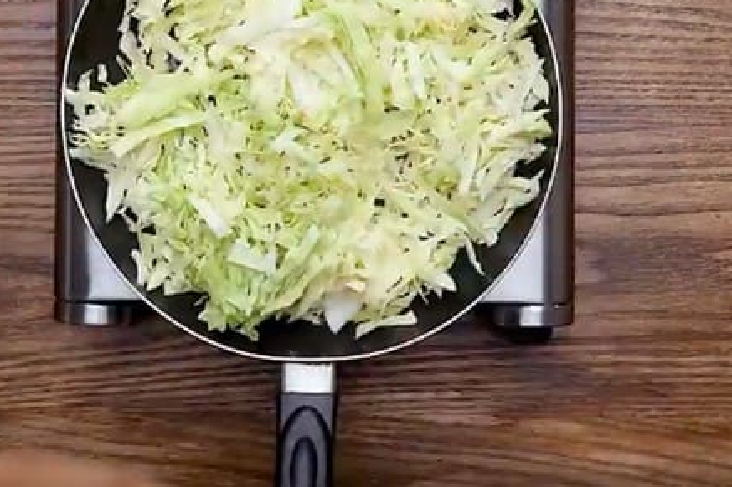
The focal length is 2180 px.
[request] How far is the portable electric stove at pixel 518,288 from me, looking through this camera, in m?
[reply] 1.254 m
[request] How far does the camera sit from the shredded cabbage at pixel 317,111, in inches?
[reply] 46.8 in
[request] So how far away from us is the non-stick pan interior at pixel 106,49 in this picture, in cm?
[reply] 122.6 cm
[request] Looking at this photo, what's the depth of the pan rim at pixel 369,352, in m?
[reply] 1.206 m
